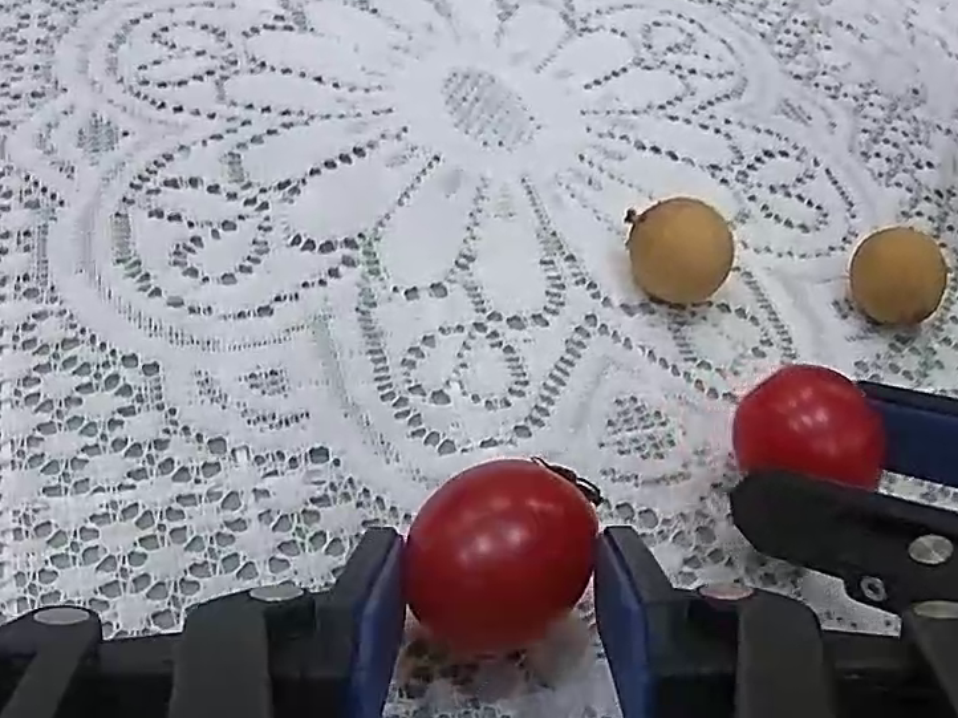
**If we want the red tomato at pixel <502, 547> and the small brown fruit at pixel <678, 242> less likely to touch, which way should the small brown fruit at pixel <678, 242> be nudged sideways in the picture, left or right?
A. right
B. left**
A

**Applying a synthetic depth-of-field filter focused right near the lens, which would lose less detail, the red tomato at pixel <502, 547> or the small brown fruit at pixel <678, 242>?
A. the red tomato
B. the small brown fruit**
A

